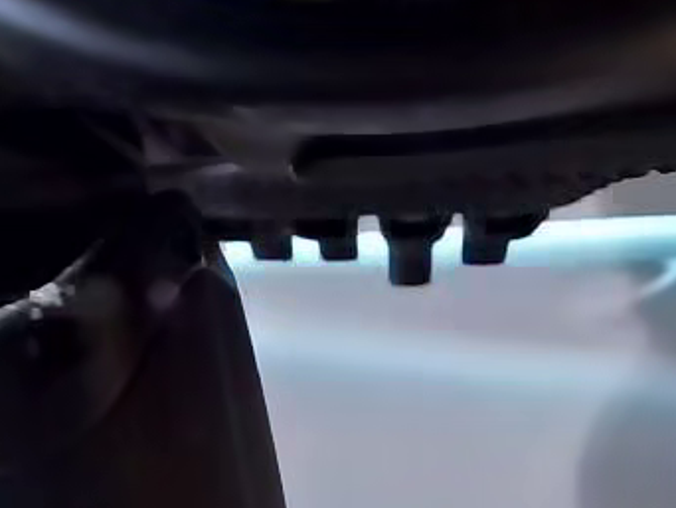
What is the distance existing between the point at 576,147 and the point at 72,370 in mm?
50

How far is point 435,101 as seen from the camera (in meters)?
0.049

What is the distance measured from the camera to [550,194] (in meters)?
0.065

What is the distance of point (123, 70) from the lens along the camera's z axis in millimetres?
47

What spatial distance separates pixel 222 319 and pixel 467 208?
0.030m

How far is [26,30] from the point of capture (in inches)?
1.79

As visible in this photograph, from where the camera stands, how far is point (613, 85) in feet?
0.168

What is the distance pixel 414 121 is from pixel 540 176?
18 mm

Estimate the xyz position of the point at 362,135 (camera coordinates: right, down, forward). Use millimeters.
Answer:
(2, -10, 53)

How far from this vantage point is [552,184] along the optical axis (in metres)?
0.063

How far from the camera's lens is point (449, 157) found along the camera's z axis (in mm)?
59

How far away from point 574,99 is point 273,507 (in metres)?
0.055

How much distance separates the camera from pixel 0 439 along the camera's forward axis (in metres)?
0.049

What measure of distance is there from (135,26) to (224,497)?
0.155 ft

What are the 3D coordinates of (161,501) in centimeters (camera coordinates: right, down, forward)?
(-1.8, 2.5, 5.7)

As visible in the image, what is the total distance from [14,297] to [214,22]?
0.030 m

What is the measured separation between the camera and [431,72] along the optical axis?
48 mm

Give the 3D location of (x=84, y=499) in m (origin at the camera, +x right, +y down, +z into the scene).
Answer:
(-0.023, 0.023, 0.053)
